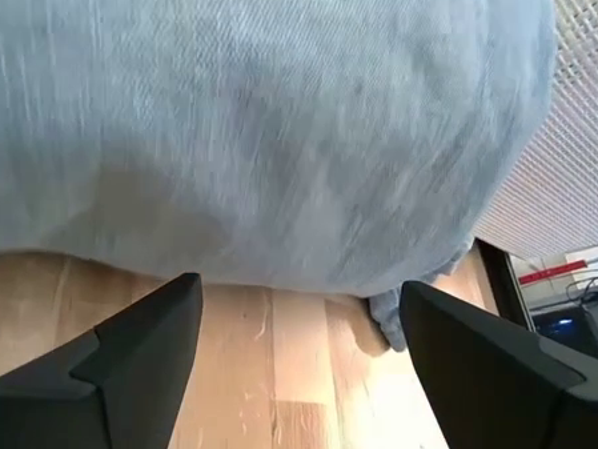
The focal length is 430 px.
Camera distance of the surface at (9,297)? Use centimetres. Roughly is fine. 12cm
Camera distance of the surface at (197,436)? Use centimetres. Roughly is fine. 14cm
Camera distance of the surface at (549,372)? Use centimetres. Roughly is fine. 6cm
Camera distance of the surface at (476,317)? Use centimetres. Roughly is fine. 8cm
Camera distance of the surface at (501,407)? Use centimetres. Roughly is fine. 7cm
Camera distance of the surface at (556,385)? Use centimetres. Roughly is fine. 6cm
